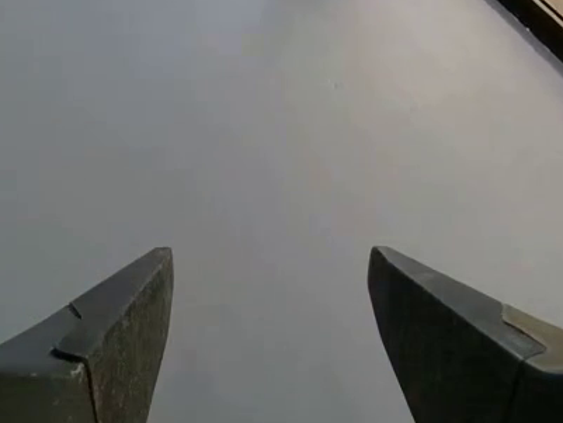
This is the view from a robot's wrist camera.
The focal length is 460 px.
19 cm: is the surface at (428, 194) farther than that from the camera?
yes
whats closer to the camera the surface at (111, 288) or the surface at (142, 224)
surface at (111, 288)
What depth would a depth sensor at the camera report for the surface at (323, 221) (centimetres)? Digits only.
25.2
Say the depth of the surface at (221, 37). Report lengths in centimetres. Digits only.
30.7
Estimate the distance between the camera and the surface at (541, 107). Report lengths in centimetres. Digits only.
35.9
